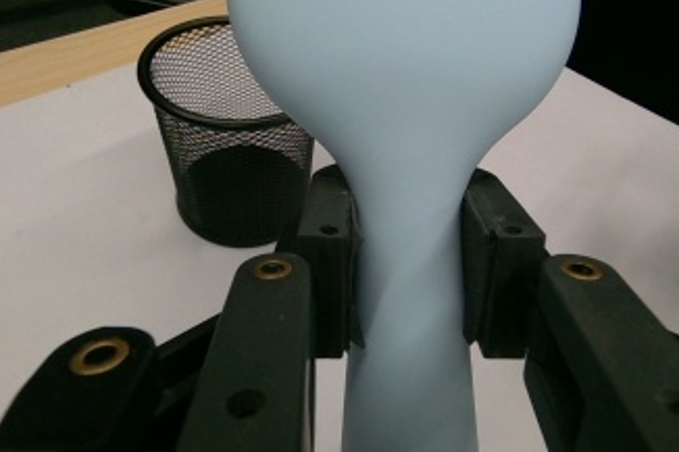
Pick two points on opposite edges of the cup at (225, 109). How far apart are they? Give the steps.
Real span ≈ 12.7 cm
Opposite edges: (198, 18), (266, 242)
Span in pixels = sqrt((266 - 198)^2 + (242 - 18)^2) = 234 px
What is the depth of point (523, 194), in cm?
33.9
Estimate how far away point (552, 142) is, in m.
0.388
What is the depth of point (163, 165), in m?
0.299
